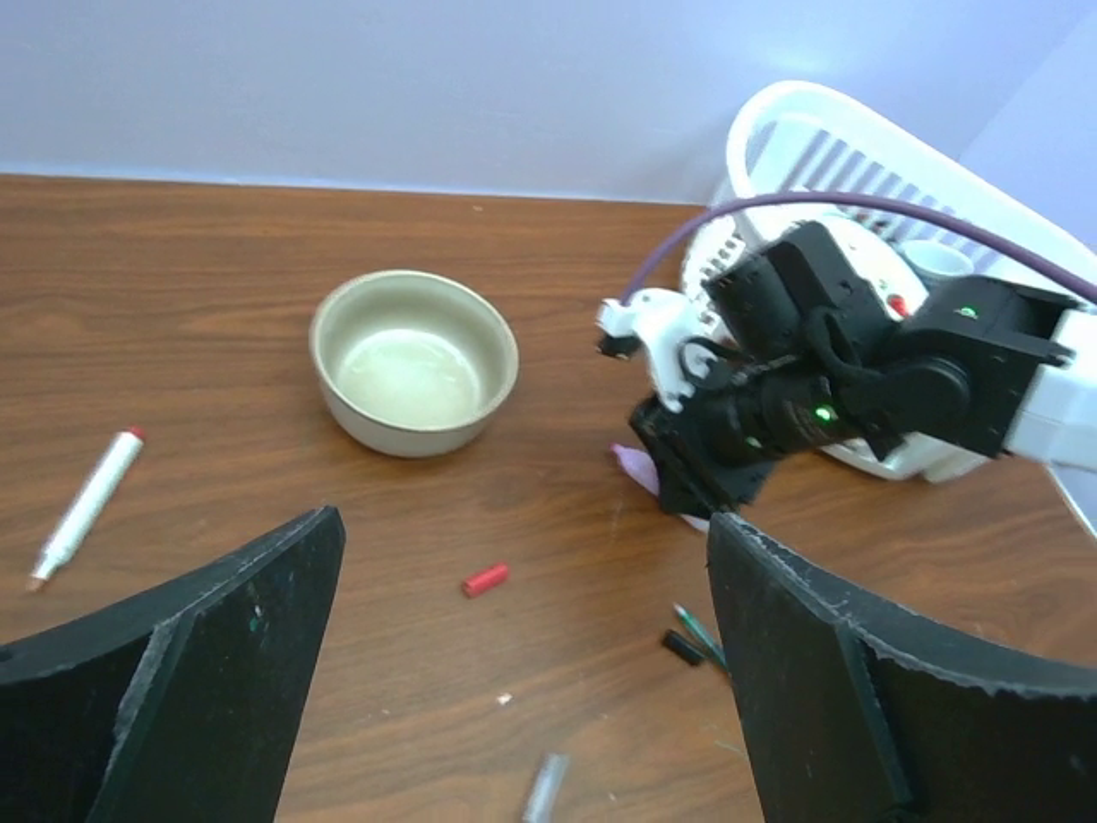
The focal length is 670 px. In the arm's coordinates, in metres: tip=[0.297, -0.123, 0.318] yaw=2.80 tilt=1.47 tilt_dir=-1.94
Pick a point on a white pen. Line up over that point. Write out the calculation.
White pen: pixel (112, 467)
Going straight down, the gripper lands at: (382, 753)
Gap right in the picture ≈ -0.194 m
Gap up in the picture ≈ 0.154 m
Picture right, in the arm's axes = (cos(yaw), sin(yaw)) = (cos(2.80), sin(2.80)) = (-0.942, 0.335)
Picture up, in the arm's axes = (-sin(yaw), cos(yaw)) = (-0.335, -0.942)
Move = gap right × picture right + gap up × picture up = -0.194 × (-0.942, 0.335) + 0.154 × (-0.335, -0.942) = (0.131, -0.210) m
Goal = tip + move = (0.297, -0.123) + (0.131, -0.210) = (0.428, -0.333) m
Distance to move = √(0.131² + (-0.210)²) = 0.248 m
Lined up before the move (within 0.02 m)? 0.248 ≥ 0.02, so no
